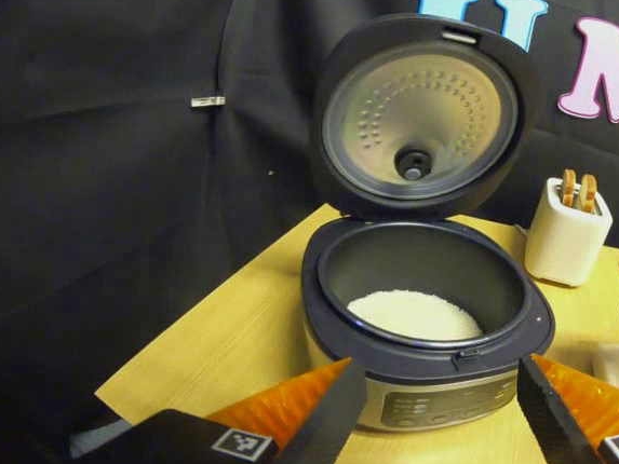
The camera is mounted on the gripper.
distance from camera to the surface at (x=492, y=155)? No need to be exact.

about 0.33 m

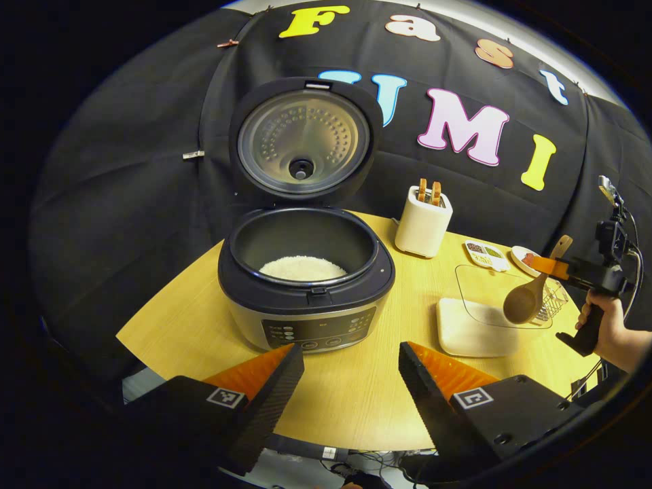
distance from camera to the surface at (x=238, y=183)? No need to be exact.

about 0.32 m

